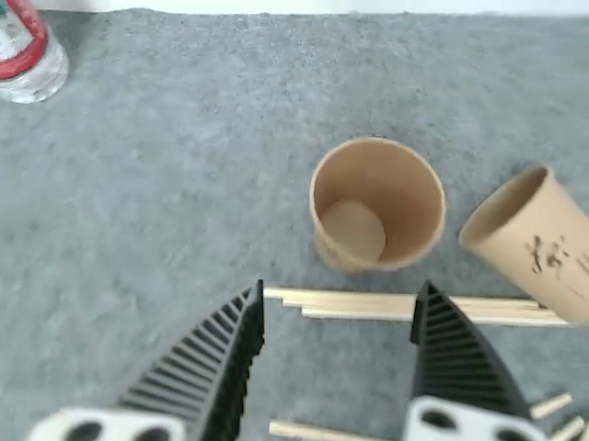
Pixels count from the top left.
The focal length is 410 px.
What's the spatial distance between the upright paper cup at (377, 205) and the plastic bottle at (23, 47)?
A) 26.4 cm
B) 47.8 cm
A) 26.4 cm
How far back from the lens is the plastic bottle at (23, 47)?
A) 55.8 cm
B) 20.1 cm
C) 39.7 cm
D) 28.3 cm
D) 28.3 cm
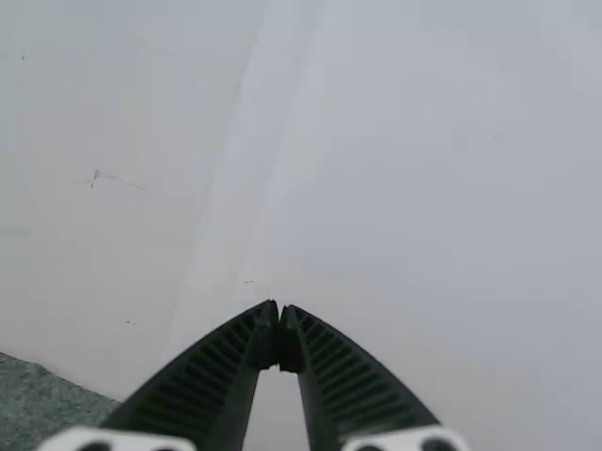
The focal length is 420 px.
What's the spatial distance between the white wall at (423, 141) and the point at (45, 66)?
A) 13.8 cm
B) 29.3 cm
B) 29.3 cm
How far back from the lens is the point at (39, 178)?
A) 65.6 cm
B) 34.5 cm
B) 34.5 cm
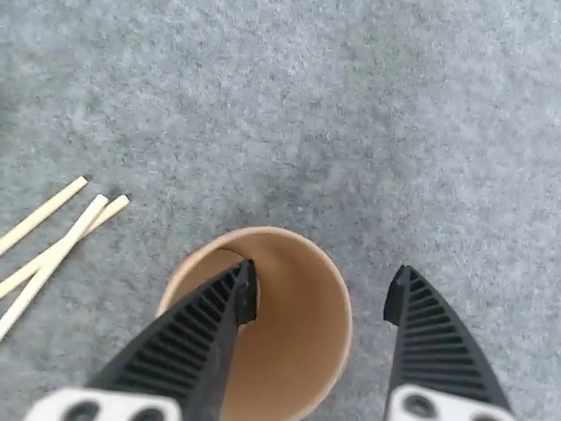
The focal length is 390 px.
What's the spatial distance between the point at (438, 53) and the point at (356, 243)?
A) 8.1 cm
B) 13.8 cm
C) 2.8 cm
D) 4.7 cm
B) 13.8 cm
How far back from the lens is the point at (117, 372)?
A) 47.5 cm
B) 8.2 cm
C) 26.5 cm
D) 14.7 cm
B) 8.2 cm
